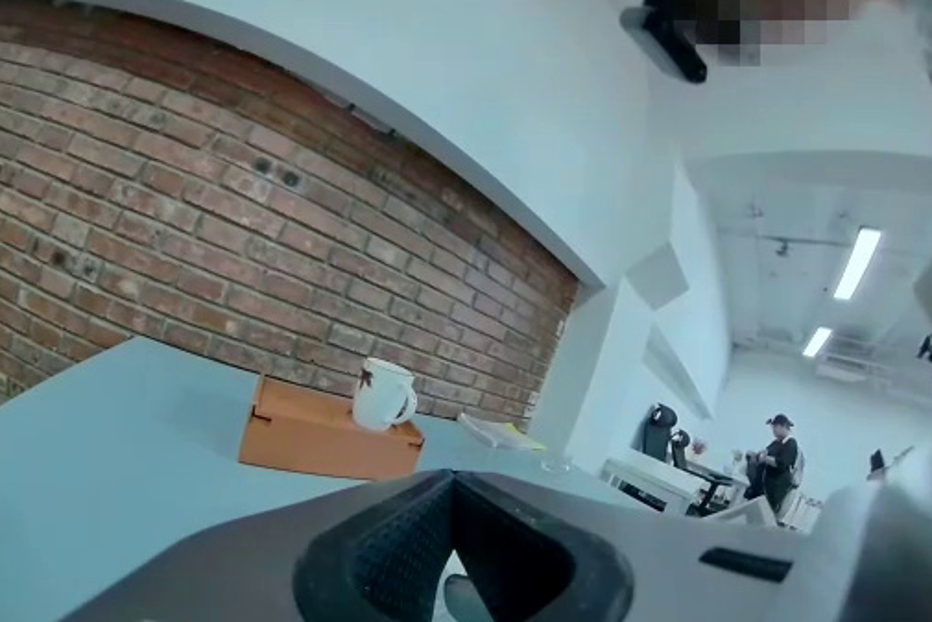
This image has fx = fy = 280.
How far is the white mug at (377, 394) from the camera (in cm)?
38.1
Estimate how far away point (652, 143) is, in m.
0.935
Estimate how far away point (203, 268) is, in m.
0.469
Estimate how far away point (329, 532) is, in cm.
6.2
